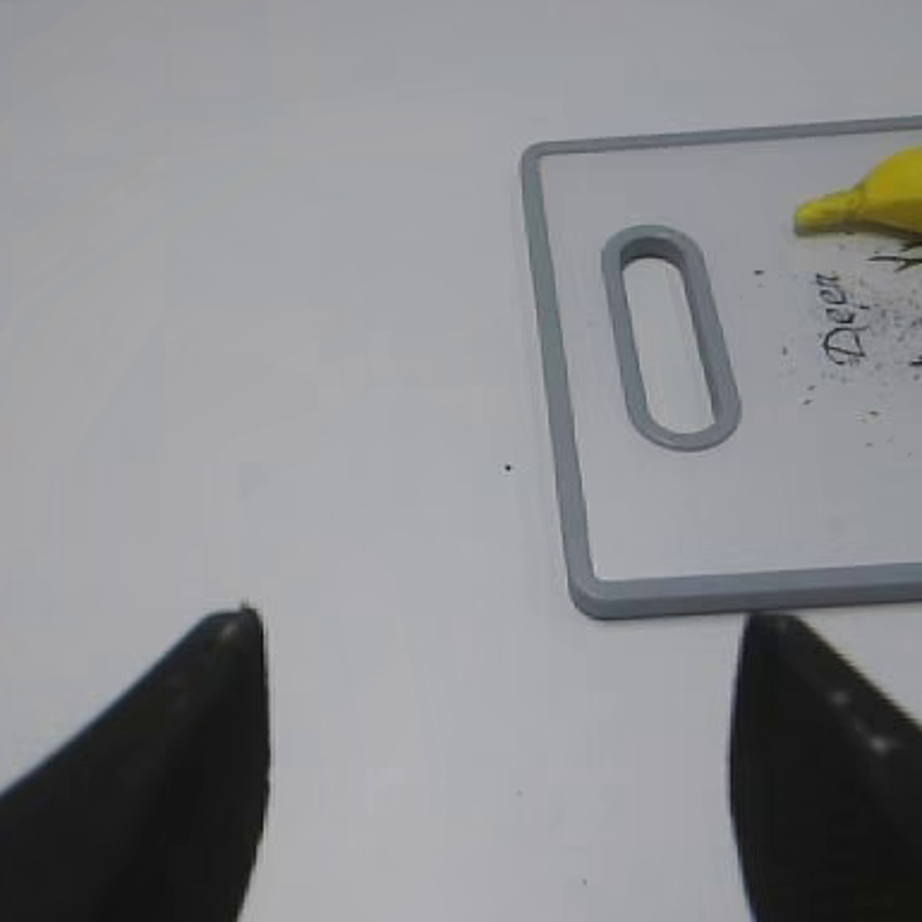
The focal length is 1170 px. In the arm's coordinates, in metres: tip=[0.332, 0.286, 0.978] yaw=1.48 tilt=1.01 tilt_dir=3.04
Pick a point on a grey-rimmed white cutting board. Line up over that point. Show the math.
Grey-rimmed white cutting board: pixel (911, 446)
Going straight down, the gripper lands: below the picture
Offset right in the picture ≈ 0.144 m
Offset up in the picture ≈ 0.180 m
Picture right, in the arm's axes = (cos(yaw), sin(yaw)) = (cos(1.48), sin(1.48)) = (0.091, 0.996)
Picture up, in the arm's axes = (-sin(yaw), cos(yaw)) = (-0.996, 0.091)
Move = offset right × picture right + offset up × picture up = 0.144 × (0.091, 0.996) + 0.180 × (-0.996, 0.091) = (-0.166, 0.160) m
Target = tip + move = (0.332, 0.286) + (-0.166, 0.160) = (0.166, 0.446) m
Length of the move = √((-0.166)² + 0.160²) = 0.231 m
Lined up before moving (within 0.02 m)? 0.231 ≥ 0.02, so no
